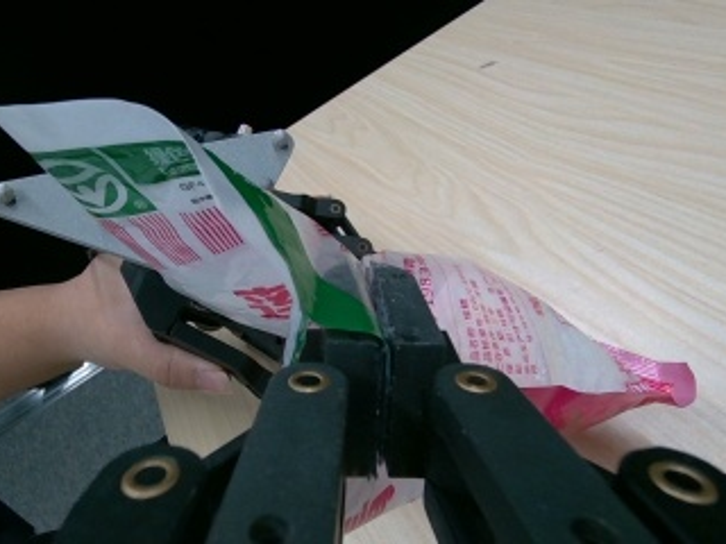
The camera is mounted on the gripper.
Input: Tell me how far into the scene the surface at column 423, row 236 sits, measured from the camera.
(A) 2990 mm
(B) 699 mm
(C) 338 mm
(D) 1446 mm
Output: (C)
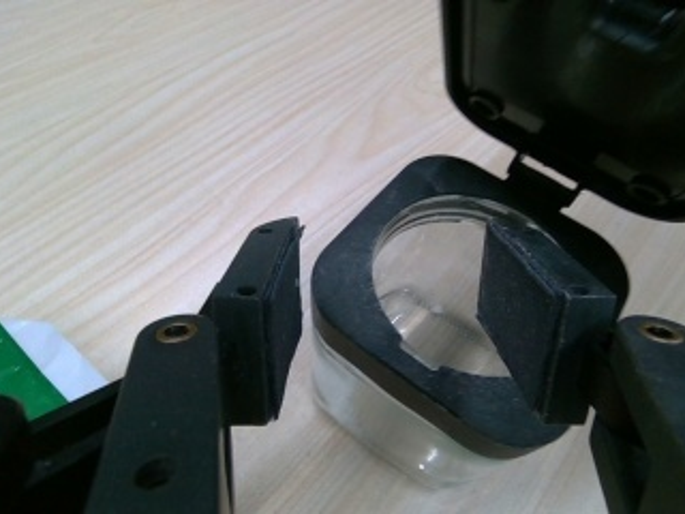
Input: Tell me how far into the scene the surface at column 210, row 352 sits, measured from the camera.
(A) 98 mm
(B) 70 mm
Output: (B)
